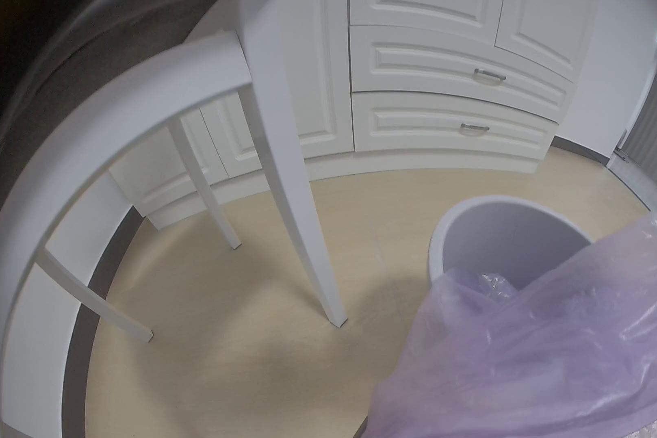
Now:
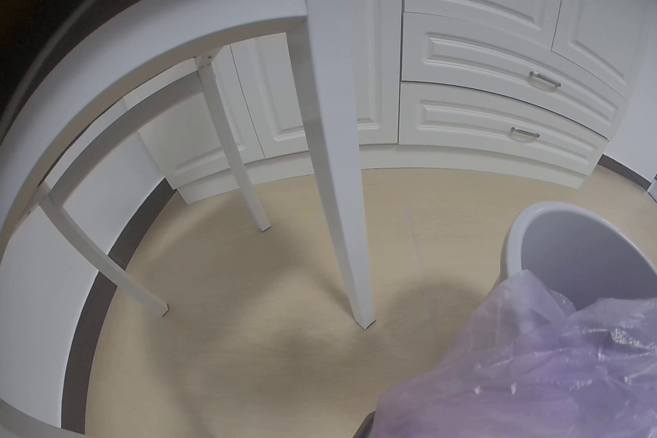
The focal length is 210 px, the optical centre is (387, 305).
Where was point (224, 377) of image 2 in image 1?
[216, 390]
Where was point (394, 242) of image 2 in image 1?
[358, 245]
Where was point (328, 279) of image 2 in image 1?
[301, 287]
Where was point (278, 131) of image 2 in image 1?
[239, 150]
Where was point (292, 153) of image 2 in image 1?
[255, 170]
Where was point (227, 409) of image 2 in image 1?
[223, 419]
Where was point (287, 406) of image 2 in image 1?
[278, 407]
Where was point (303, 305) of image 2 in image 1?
[280, 313]
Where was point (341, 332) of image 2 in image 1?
[318, 334]
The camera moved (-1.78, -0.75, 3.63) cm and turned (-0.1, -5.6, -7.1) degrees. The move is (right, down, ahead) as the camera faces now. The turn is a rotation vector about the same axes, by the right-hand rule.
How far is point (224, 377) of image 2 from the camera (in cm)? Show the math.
Match in image 1: (216, 390)
Lens distortion: too large to triangulate
Depth ≈ 29.4 cm
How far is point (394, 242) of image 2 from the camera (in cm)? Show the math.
Match in image 1: (358, 245)
Lens distortion: small
Without the rotation = (358, 245) rotated by (0.1, 5.6, 7.1) degrees = (386, 243)
Disparity in x = 386 - 394 = -8 px, too small to triangulate
Depth ≈ 43.7 cm
